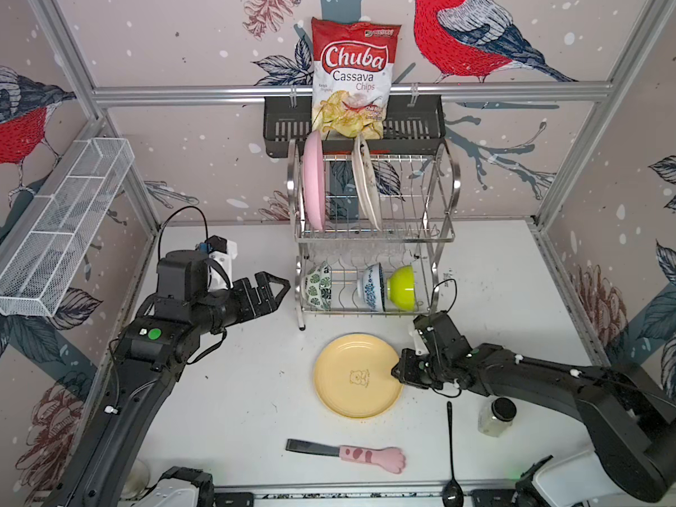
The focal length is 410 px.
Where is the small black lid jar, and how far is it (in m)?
(487, 424), 0.796 m
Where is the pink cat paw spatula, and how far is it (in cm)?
(389, 459), 79.4 cm
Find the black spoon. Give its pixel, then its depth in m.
(453, 500), 0.759 m
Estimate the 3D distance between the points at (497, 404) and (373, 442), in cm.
25.6
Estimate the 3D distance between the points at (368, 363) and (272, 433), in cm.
25.6
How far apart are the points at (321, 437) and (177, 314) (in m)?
0.458
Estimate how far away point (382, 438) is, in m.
0.840
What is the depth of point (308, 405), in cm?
87.7
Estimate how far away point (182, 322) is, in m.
0.544
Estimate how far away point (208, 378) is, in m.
0.922
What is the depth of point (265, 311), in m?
0.641
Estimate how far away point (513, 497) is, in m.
0.749
